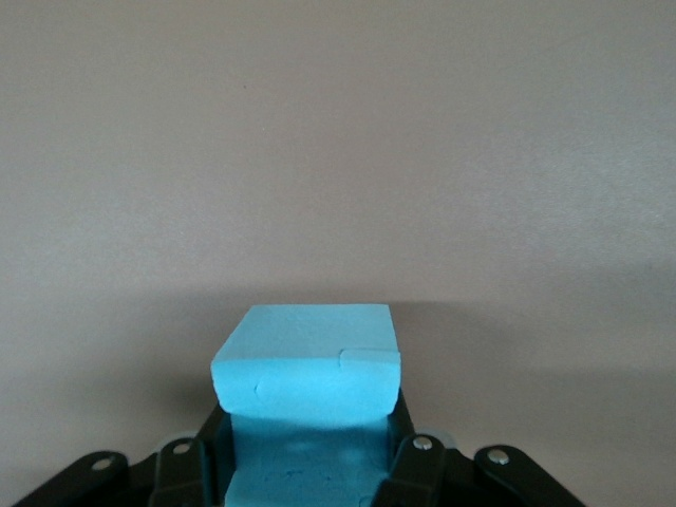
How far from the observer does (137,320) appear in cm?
27.1

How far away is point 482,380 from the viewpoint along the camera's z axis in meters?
0.230

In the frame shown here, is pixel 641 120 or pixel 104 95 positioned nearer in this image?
pixel 641 120

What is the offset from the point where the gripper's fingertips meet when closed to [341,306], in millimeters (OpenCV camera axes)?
(11, -38, 12)

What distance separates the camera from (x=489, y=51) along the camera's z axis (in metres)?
0.227

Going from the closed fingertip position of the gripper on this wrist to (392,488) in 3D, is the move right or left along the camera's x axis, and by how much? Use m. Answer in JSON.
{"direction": "right", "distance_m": 0.022}

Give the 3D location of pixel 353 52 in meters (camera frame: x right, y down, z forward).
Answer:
(0.008, -0.120, 0.241)

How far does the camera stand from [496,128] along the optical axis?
0.227 metres

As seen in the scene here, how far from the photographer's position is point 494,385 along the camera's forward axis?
229 millimetres

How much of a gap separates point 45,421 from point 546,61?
1.301ft

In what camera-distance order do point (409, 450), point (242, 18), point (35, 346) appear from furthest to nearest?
point (35, 346) > point (242, 18) > point (409, 450)

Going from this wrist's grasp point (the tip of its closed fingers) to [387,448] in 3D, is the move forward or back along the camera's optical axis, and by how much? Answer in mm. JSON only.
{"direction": "back", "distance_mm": 34}

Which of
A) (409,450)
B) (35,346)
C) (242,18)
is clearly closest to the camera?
(409,450)

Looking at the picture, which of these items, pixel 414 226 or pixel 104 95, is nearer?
pixel 414 226

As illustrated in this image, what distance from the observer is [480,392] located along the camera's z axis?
0.231 m

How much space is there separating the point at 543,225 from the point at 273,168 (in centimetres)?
16.0

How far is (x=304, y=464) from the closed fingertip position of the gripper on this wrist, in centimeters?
3.5

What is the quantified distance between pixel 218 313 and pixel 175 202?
0.253 feet

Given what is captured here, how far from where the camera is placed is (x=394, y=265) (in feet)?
0.783

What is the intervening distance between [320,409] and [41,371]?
263mm

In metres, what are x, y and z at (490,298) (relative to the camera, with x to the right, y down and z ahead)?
(0.084, 0.024, 0.229)

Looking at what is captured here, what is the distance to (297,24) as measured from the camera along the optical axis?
9.75 inches

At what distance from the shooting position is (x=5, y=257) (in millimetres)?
291

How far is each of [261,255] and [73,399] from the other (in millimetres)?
172

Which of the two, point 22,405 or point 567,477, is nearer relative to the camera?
point 567,477

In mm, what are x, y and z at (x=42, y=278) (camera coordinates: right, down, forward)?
(-210, 16, 285)

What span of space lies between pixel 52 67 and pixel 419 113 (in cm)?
25.4
